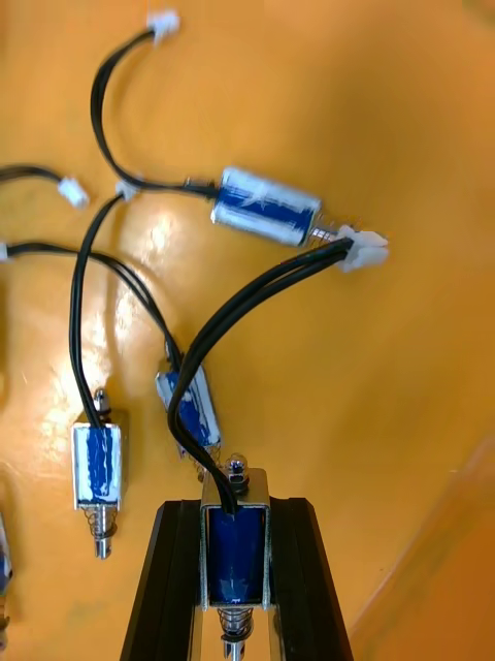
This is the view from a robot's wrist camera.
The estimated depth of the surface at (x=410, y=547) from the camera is 15 cm.
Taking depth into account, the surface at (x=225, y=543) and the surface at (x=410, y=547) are 9 cm apart.
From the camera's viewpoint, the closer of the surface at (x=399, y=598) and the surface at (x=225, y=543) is the surface at (x=225, y=543).
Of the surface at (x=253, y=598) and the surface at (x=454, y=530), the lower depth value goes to the surface at (x=253, y=598).
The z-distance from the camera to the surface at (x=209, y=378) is 14 cm.
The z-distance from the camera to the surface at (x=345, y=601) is 15 cm.
